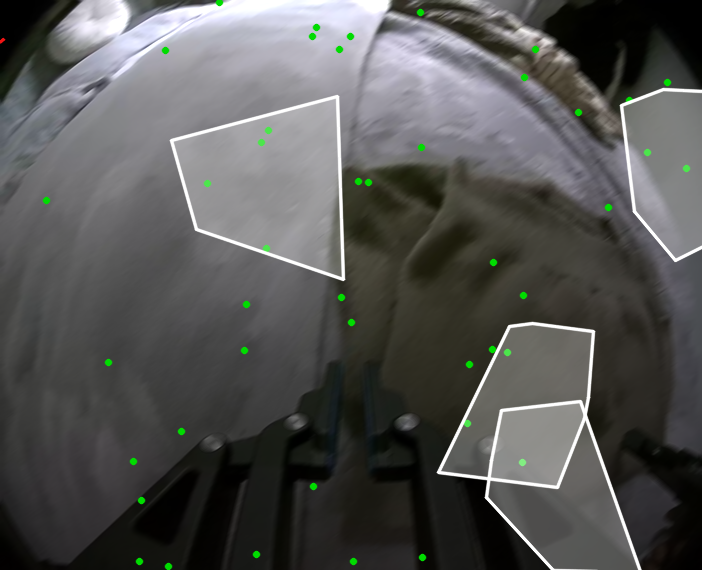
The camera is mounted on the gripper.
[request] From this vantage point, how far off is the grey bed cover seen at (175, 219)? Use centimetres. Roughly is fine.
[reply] about 14 cm
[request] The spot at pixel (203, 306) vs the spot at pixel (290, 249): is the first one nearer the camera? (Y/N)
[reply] Y
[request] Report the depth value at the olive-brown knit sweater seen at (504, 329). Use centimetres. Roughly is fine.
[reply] about 15 cm
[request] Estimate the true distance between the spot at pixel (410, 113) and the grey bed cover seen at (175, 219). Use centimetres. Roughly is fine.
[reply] about 24 cm
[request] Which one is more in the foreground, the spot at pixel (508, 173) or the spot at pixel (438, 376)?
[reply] the spot at pixel (438, 376)
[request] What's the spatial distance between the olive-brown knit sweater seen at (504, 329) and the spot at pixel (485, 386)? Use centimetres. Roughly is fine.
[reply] about 4 cm
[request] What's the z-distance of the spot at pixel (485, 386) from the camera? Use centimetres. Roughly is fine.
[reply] about 14 cm
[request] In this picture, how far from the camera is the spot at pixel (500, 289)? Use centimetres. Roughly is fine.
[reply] about 16 cm
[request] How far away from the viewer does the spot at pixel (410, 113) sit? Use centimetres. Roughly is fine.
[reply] about 22 cm
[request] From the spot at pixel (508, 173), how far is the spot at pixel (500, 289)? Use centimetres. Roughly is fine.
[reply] about 14 cm
